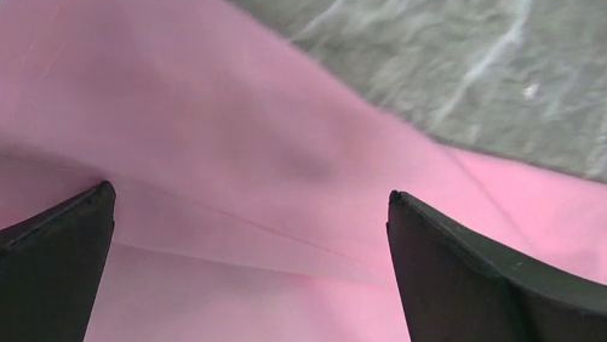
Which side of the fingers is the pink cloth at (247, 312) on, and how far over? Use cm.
left by 0.4 cm
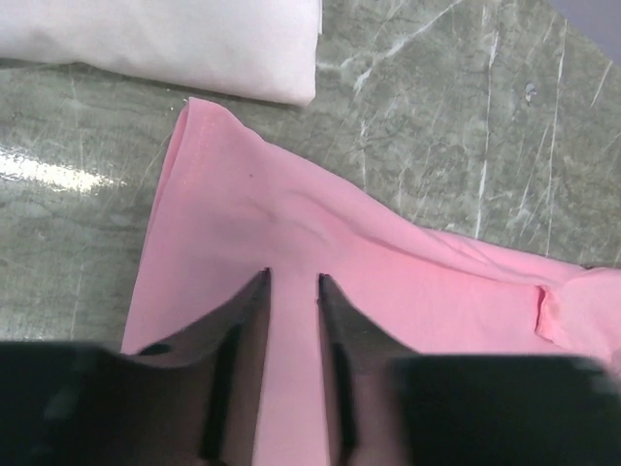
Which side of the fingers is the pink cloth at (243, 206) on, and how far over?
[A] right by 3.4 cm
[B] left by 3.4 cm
B
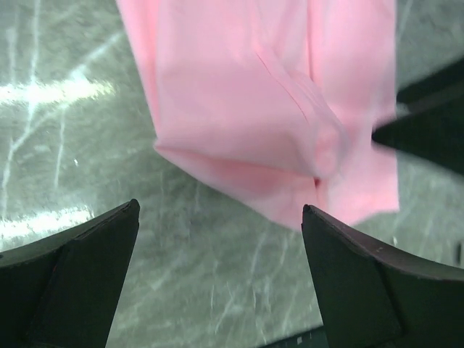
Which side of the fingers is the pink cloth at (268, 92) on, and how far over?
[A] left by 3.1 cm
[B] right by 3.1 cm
B
